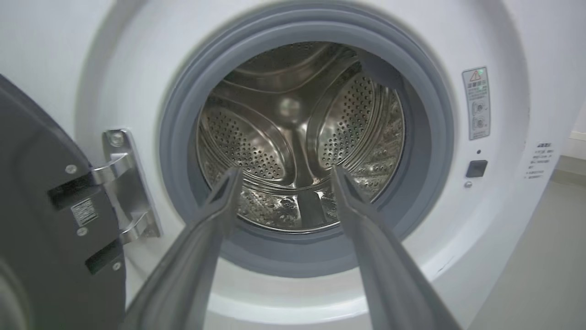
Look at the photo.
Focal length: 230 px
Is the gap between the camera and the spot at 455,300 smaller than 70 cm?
Yes.
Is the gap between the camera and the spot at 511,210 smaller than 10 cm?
No.
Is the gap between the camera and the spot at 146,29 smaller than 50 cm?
Yes.
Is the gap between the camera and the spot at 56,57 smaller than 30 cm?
Yes.
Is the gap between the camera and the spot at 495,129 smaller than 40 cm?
Yes.
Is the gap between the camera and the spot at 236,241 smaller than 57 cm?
Yes.
